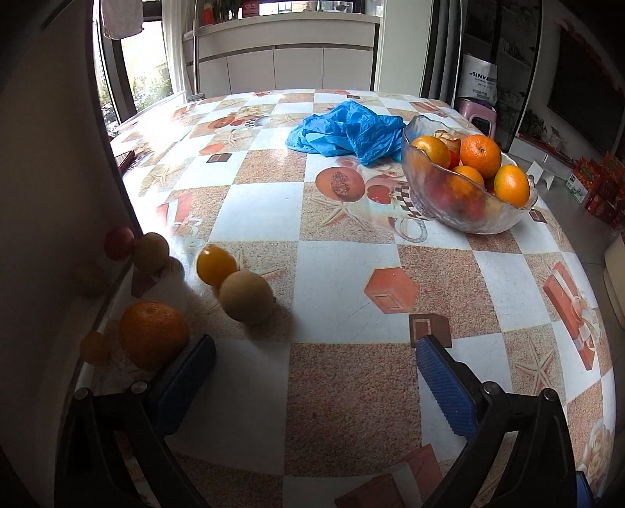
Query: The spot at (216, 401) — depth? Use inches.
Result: Close to 3.8 inches.
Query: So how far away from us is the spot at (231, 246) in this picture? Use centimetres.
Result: Somewhere near 15.2 centimetres.
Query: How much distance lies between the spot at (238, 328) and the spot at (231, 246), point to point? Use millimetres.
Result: Best guess: 58 millimetres.
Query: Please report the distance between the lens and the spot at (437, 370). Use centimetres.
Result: 8.3 centimetres.
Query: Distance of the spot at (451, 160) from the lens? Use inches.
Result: About 6.4 inches.
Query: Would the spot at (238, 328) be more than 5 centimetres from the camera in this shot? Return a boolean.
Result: true
